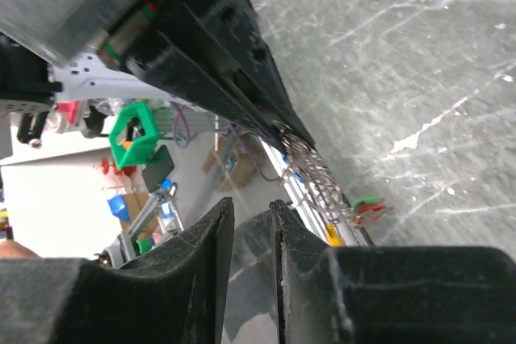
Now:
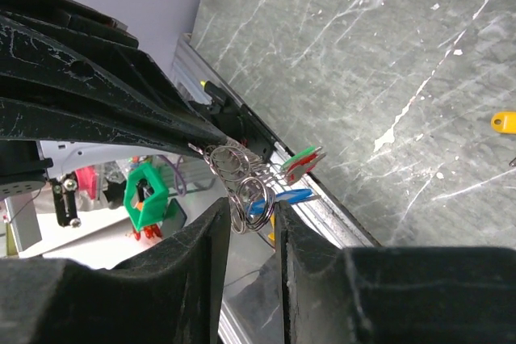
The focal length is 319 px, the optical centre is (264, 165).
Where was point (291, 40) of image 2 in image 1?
[336, 17]
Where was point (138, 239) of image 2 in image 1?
[105, 173]
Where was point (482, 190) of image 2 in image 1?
[487, 214]
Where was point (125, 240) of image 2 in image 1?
[91, 171]
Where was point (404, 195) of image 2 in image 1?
[410, 200]
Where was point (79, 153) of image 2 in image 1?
[92, 83]
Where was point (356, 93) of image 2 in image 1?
[391, 90]
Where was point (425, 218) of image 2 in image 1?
[424, 226]
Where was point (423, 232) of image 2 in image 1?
[417, 238]
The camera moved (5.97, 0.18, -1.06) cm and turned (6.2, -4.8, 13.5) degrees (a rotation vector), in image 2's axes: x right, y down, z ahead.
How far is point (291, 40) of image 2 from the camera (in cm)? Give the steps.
Match in image 1: (336, 17)
Lens distortion: small
With the camera's turn undone = (336, 17) rotated by (-6.2, 4.8, -13.5) degrees = (329, 39)
Parallax in x = 329 - 291 = 38 px
Pixels from centre = 329 - 264 = 65 px
Depth = (focal length · move right - pixels from centre · move ahead) / parallax = (319 · 5.97 - 65 · (-1.06)) / 38 = (1904.43 - (-68.9)) / 38 = 1973.33 / 38 = 51.9 cm
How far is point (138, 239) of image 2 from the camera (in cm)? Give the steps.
Match in image 1: (105, 173)
Lens distortion: small
With the camera's turn undone = (105, 173) rotated by (-6.2, 4.8, -13.5) degrees = (145, 240)
Parallax in x = 145 - 138 = 7 px, too small to triangulate
Estimated depth ≈ 290.5 cm
